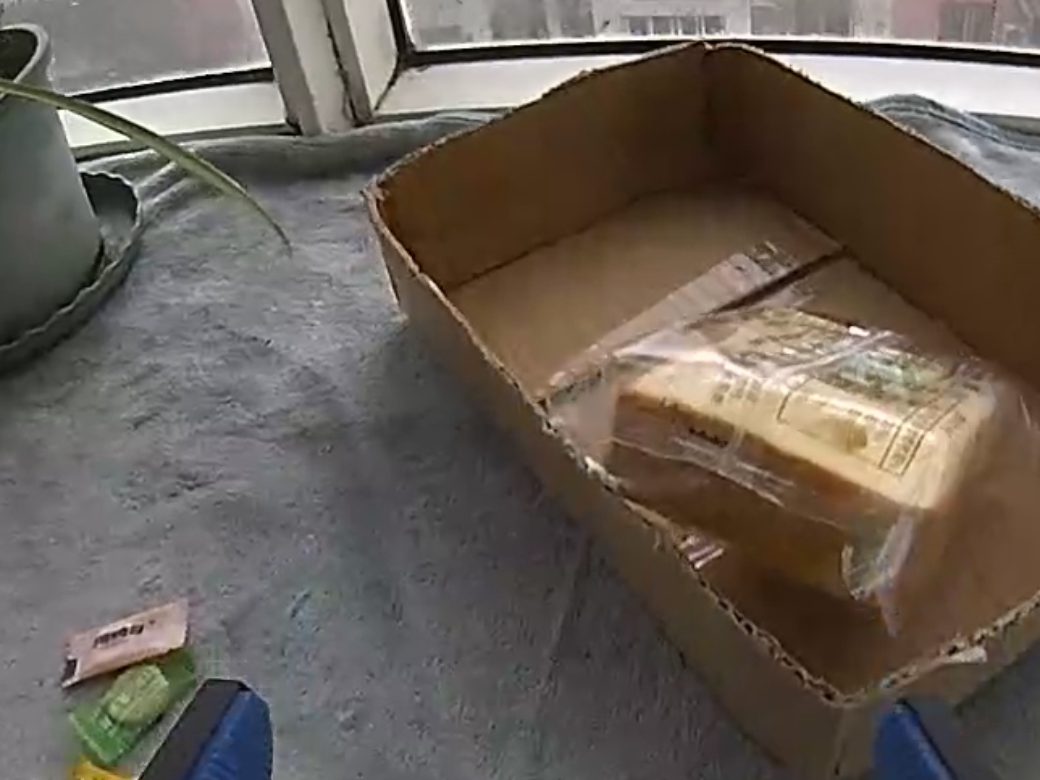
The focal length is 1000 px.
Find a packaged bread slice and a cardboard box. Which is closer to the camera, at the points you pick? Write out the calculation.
Packaged bread slice: pixel (803, 438), depth ≈ 21.0 cm
Cardboard box: pixel (543, 234), depth ≈ 39.7 cm
Compare the depths: 21.0 < 39.7
Closer: packaged bread slice
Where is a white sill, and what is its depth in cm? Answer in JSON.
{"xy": [1027, 96], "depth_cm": 42.2}
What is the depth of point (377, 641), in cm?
29.1
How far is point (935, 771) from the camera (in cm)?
9.0
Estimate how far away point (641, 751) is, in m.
0.258
